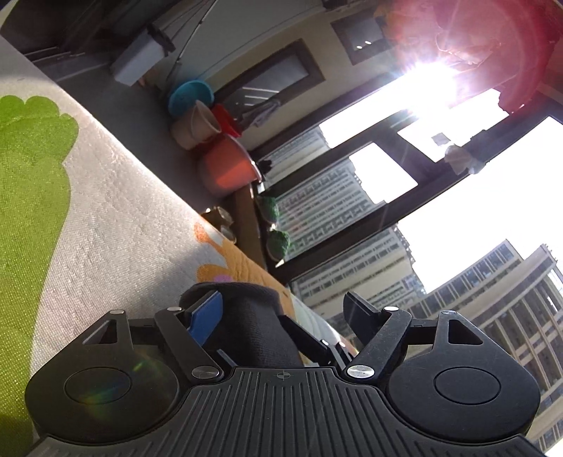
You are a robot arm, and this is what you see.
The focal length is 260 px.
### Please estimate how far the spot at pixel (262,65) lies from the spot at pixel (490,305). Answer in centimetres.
215.8 centimetres

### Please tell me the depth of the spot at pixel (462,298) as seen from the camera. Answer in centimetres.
98.7 centimetres

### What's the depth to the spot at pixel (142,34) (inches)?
40.1 inches

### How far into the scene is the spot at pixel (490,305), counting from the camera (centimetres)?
90.7 centimetres

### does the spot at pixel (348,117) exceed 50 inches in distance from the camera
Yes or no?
Yes

